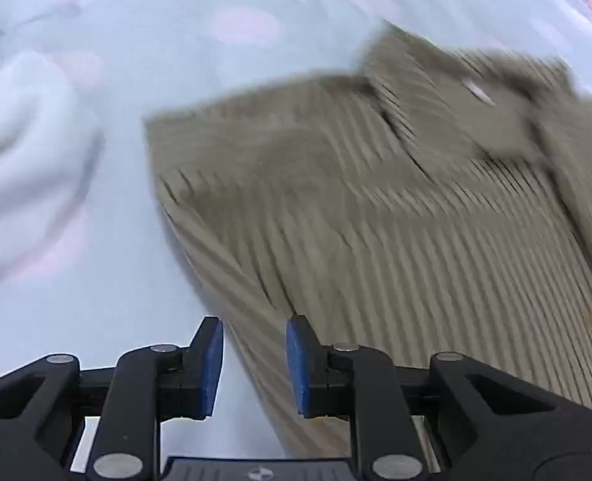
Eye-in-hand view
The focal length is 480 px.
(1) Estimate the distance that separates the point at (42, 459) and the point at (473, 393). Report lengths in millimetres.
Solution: 74 mm
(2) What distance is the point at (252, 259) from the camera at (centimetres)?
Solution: 28.4 cm
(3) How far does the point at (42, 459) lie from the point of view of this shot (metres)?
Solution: 0.056 m
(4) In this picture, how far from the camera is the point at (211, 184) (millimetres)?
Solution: 287 mm
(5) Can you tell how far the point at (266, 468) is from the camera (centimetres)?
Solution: 6.2 cm
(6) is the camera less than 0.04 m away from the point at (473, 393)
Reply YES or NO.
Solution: NO
